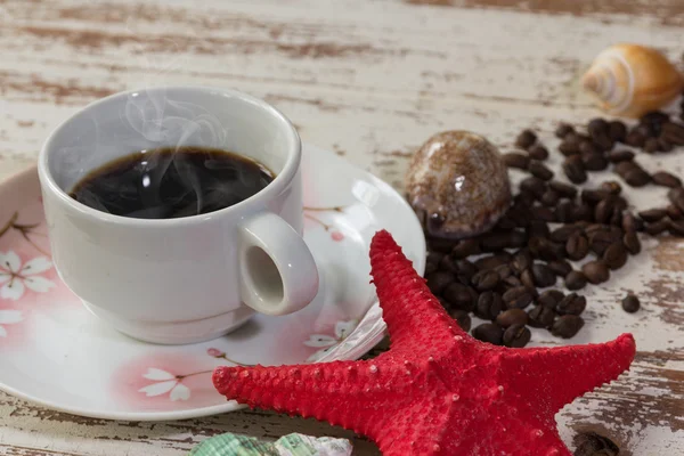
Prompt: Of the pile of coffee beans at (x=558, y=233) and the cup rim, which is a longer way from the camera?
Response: pile of coffee beans

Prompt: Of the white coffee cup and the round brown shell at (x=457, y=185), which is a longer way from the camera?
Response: round brown shell

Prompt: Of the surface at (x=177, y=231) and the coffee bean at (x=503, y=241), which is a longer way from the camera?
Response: coffee bean at (x=503, y=241)

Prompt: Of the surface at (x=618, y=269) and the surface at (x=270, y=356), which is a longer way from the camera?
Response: surface at (x=618, y=269)

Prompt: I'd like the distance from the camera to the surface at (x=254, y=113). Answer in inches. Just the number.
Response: 15.3

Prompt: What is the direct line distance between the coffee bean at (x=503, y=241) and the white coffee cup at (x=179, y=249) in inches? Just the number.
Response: 5.4

